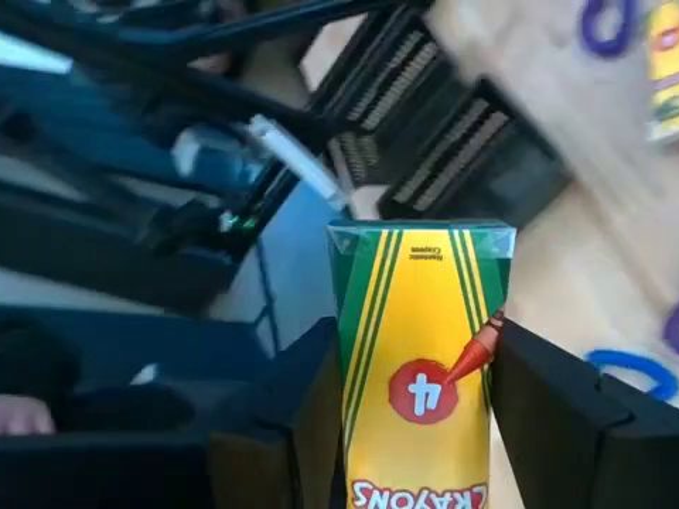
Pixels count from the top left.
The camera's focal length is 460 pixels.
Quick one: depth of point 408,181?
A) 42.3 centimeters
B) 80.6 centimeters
A
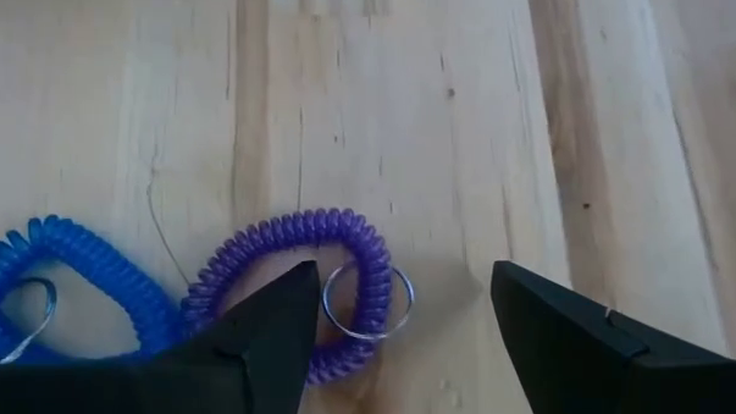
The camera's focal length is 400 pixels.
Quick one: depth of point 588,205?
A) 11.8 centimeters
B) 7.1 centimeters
A
